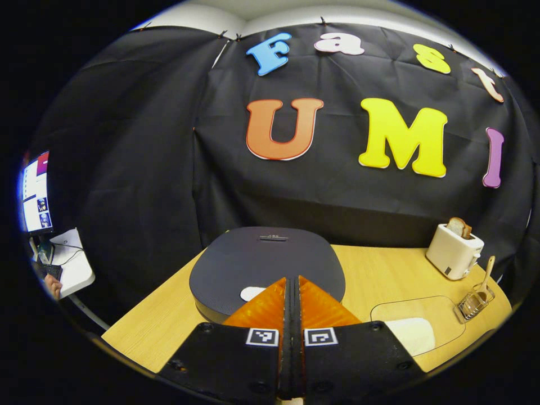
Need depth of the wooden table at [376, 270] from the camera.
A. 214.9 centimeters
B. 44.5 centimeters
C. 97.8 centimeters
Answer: B. 44.5 centimeters
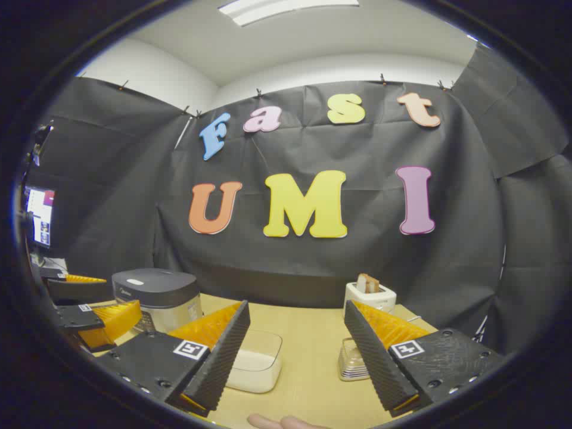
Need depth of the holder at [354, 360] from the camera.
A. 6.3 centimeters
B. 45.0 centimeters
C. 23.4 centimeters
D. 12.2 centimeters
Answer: C. 23.4 centimeters
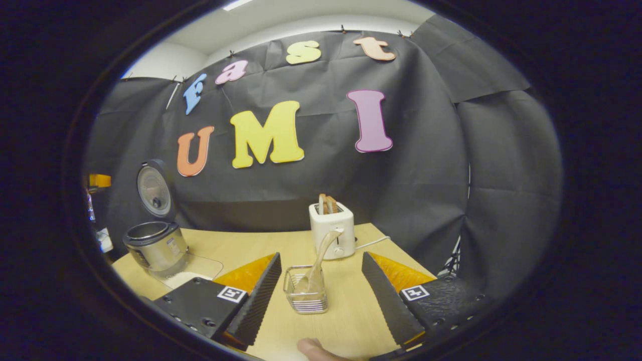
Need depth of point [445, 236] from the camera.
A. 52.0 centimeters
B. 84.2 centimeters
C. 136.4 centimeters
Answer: A. 52.0 centimeters
